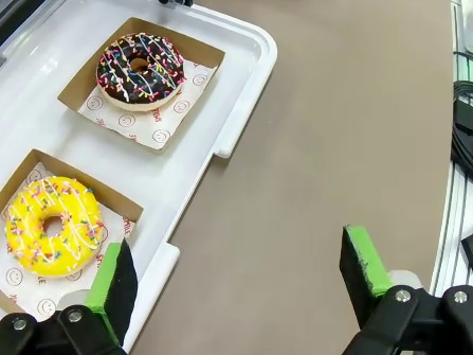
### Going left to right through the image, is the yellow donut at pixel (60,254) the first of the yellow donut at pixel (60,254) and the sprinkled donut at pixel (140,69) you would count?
Yes.

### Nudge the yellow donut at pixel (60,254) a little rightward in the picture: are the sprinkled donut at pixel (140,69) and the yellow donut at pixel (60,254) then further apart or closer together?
Closer together.

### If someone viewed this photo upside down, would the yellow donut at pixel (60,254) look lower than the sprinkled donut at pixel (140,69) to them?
No.

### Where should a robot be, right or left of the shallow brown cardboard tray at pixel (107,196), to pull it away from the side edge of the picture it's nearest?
Right.

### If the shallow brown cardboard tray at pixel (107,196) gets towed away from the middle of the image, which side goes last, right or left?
Right.

